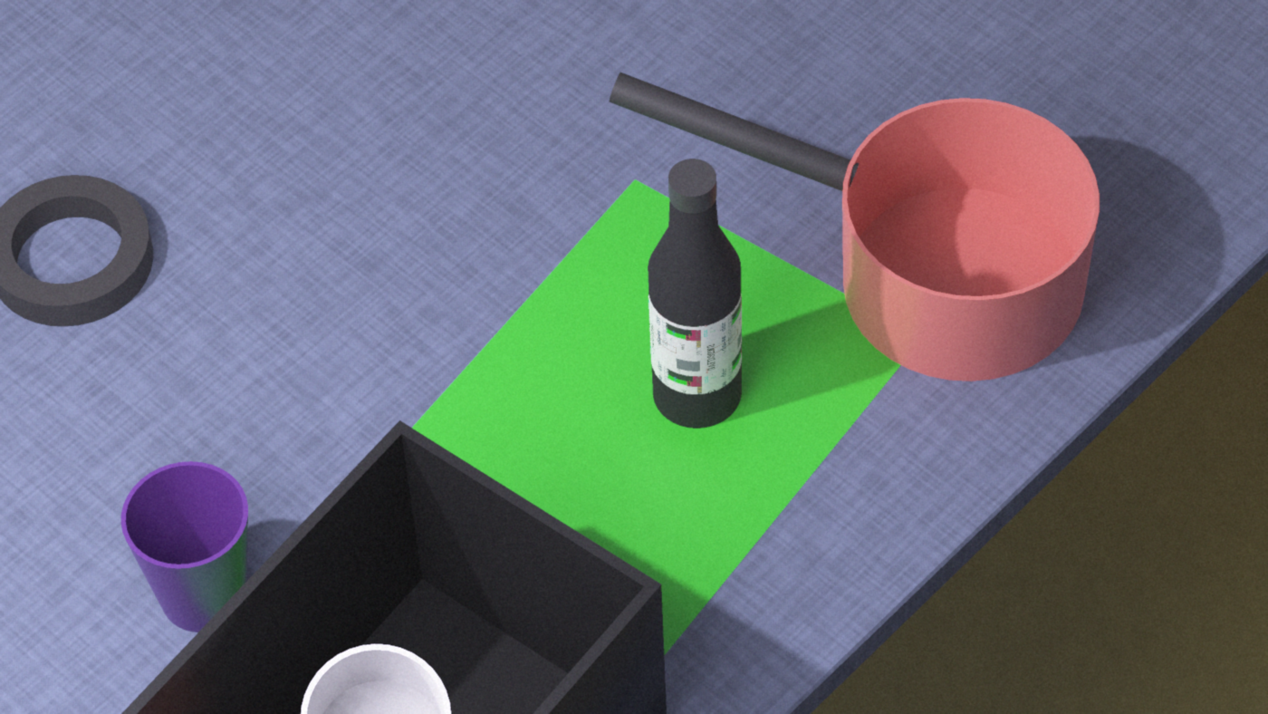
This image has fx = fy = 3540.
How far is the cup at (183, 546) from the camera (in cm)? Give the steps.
Actual size ≈ 8.0 cm
Endpoints: (141, 569), (247, 513)
Size in pixels = √((247 − 141)² + (569 − 513)²) = 120 px
Depth = focal length × actual size / size in pixels = 3540 × 8.0 / 120 = 236.0 cm
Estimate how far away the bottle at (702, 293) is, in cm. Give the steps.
Actual size ≈ 5.9 cm
Endpoints: (648, 295), (741, 292)
Size in pixels = √((741 − 648)² + (295 − 292)²) = 93 px
Depth = focal length × actual size / size in pixels = 3540 × 5.9 / 93 = 224.6 cm
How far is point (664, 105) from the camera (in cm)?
237.2
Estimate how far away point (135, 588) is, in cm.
230.0
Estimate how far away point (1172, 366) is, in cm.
314.0
